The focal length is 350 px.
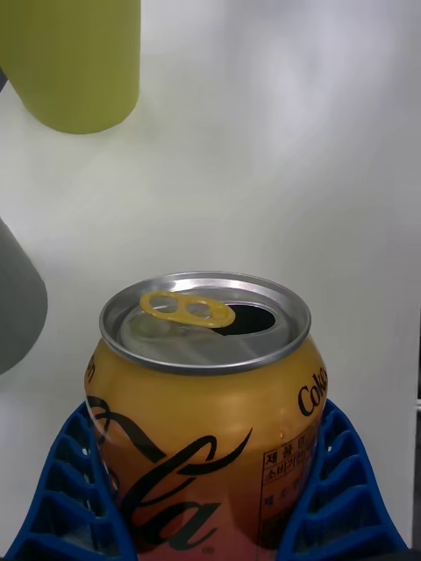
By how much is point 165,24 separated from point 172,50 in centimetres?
5.7

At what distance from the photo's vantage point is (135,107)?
0.49m

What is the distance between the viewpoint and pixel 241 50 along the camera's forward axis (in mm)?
552

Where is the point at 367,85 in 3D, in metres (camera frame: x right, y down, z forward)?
(0.261, -0.325, 0.563)

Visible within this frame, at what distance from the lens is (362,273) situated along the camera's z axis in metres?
0.45

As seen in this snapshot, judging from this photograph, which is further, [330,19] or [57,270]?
[330,19]

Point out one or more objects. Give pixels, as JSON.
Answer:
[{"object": "can", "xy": [206, 412]}]

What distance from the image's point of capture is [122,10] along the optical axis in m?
0.34

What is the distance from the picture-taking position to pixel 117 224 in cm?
43.0

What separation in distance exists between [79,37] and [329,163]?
353mm

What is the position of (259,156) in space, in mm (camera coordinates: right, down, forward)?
(72, -180, 491)

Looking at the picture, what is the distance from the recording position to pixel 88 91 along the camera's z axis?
1.304ft

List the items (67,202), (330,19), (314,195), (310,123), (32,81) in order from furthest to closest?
(330,19) > (310,123) > (314,195) > (67,202) > (32,81)

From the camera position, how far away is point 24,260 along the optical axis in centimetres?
34.2

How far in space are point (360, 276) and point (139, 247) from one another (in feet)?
0.94

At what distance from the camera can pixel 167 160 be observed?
1.537 ft

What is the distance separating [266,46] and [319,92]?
0.390 ft

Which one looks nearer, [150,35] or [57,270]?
[57,270]
